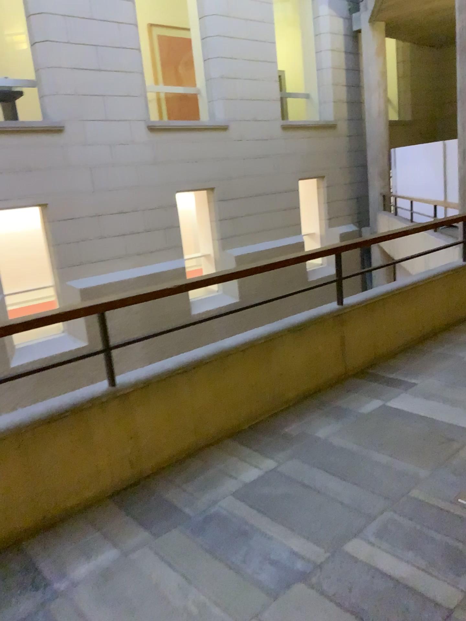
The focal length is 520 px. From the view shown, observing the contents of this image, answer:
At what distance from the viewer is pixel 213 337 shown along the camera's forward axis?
3189mm

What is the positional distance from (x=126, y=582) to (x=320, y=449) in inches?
47.6

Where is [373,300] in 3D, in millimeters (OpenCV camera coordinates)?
(1085, -22, 3957)

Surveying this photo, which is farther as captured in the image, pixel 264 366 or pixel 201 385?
pixel 264 366

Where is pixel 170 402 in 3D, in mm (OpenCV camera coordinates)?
(-331, 528, 2760)

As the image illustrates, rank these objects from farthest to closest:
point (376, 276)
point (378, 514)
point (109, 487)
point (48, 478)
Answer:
point (376, 276) > point (109, 487) > point (48, 478) > point (378, 514)

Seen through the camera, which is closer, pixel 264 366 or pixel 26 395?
pixel 26 395

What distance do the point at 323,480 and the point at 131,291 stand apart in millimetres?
1324

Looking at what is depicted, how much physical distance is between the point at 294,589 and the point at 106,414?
1178mm

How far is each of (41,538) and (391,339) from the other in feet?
9.45

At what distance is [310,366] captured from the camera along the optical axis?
3508mm

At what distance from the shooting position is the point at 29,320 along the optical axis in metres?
2.31

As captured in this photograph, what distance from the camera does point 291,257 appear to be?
3.37 metres

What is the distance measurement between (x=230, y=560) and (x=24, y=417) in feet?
3.47

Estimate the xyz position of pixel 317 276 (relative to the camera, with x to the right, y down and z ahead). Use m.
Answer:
(0.62, -0.19, 3.71)

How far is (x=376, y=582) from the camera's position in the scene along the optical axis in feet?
5.88

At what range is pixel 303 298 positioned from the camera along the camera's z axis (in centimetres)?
374

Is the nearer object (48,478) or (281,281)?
(48,478)

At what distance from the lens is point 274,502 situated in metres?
2.31

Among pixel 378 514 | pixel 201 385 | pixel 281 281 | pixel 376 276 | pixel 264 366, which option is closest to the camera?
pixel 378 514

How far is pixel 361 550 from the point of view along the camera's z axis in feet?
6.40

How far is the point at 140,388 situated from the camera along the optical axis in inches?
104

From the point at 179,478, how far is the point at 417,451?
3.94 feet
